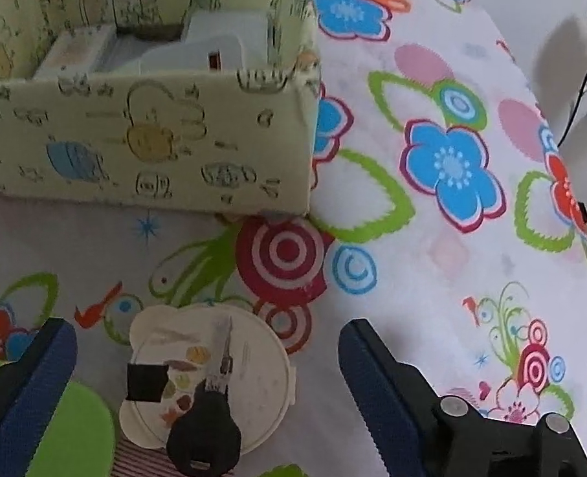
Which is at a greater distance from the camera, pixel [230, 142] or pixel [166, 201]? Pixel [166, 201] is farther.
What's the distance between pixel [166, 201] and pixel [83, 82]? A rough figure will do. About 0.08 meters.
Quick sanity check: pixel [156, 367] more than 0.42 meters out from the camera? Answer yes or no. No
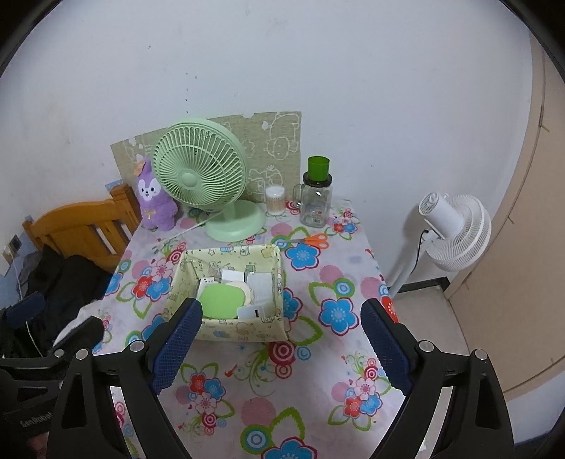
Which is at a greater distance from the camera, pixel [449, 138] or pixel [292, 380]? Pixel [449, 138] is farther.
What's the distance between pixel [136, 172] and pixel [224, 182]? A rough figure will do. About 0.37 meters.
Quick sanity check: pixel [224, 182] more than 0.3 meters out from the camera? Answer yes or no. Yes
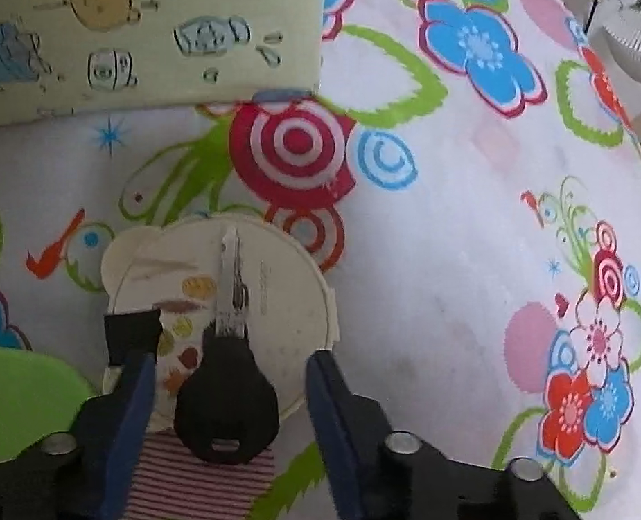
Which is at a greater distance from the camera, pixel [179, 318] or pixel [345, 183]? Pixel [345, 183] is farther.
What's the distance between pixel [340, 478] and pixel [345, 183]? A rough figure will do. About 0.11 meters.
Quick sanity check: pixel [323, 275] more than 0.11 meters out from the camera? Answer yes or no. Yes
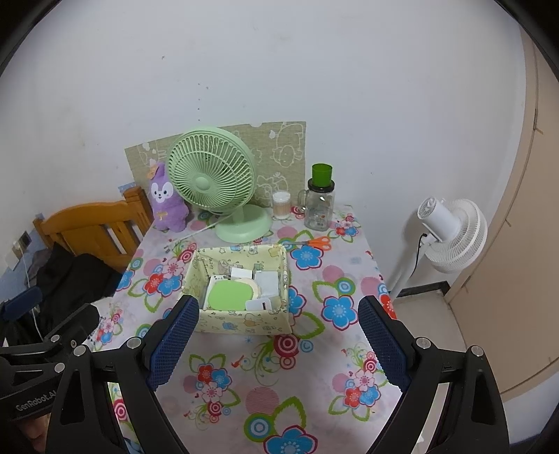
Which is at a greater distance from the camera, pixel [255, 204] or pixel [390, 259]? Pixel [390, 259] is farther.
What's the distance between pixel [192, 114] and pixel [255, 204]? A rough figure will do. About 0.37 meters.
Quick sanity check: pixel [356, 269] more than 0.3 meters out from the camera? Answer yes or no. Yes
